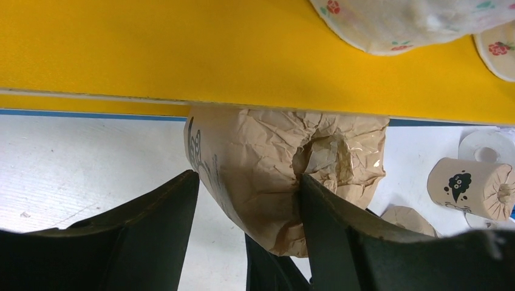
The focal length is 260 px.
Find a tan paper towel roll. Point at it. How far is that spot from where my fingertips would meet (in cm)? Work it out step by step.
Where the fingertips would meet: pixel (246, 178), depth ≈ 14.9 cm
Tan paper towel roll: pixel (470, 185), depth ≈ 48.5 cm
Forward = object depth - fingertip depth = 48.5 - 14.9 = 33.6 cm
Right of the fingertips ≈ 40.7 cm
Down from the fingertips ≈ 5.1 cm
Distance = sqrt(forward^2 + right^2 + down^2) = sqrt(33.6^2 + 40.7^2 + 5.1^2) = 53.0 cm
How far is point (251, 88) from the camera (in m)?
0.10
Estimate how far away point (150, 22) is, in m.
0.09
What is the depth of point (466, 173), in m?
0.51
